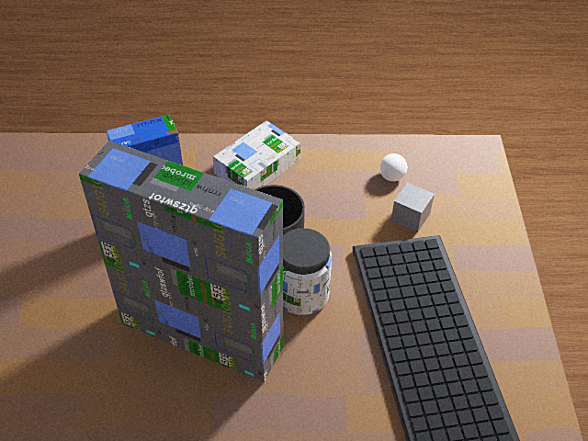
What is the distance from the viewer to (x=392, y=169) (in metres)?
1.158

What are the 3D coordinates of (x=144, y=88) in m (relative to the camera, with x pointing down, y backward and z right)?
(-0.397, -2.278, -0.449)

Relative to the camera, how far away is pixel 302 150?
48.56 inches

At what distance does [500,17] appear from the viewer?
254.2cm

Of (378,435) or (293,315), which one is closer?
(378,435)

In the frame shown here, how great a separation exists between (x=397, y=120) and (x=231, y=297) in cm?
145.1

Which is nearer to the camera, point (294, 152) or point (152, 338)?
point (152, 338)

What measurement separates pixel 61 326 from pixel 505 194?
683mm

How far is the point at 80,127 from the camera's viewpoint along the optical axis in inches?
85.10

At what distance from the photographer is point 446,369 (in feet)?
3.110

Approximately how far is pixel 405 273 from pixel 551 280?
35.43 inches

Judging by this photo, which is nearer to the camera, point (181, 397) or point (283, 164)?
point (181, 397)

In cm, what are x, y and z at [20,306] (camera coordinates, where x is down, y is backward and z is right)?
(11.6, -102.6, -37.0)

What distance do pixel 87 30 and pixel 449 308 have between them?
1.856 m

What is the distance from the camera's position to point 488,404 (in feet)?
3.012

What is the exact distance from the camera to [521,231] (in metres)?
1.122

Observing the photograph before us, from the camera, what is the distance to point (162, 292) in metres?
0.900
